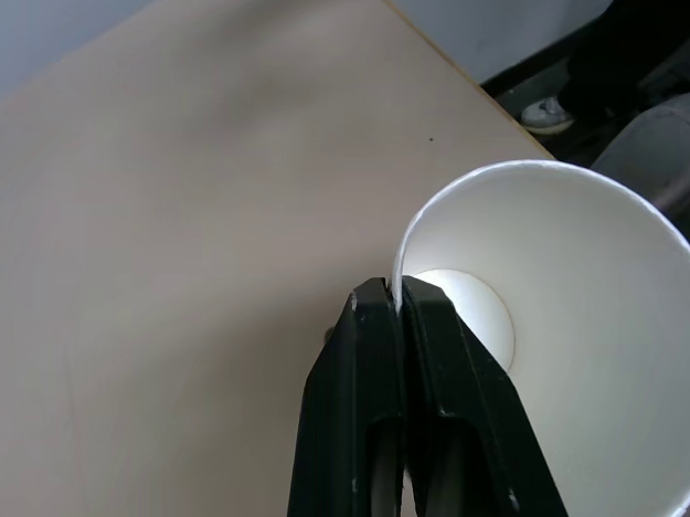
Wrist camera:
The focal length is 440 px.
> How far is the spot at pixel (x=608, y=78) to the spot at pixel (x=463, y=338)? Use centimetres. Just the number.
107.9
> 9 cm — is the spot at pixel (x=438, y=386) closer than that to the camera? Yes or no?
yes
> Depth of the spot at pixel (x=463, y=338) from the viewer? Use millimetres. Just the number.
68
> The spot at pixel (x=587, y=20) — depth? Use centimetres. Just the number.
101.9
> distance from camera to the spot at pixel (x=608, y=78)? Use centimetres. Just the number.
91.4
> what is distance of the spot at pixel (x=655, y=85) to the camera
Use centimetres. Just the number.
94.4
